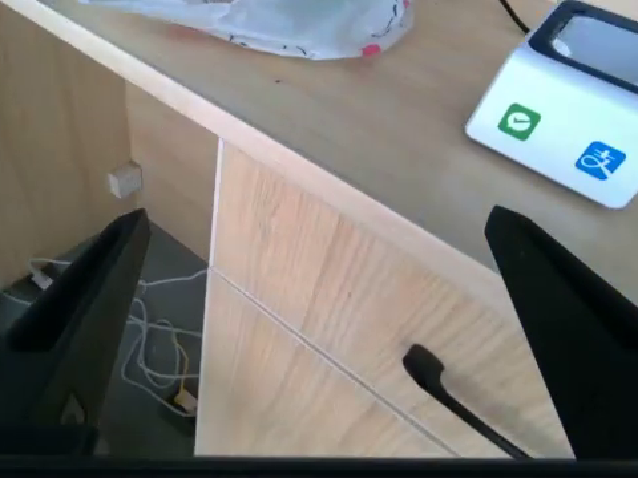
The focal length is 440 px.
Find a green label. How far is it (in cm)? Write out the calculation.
Pixel: (520, 121)
Endpoints: (505, 115), (535, 130)
Size in pixels = √((535 - 505)² + (130 - 115)²) = 34 px
True size ≈ 1.7 cm
Distance = focal length · true size / size in pixels = 440 · 1.7 / 34 = 22.0 cm
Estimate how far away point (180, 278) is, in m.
1.363
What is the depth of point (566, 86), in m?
0.211
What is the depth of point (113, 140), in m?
1.260
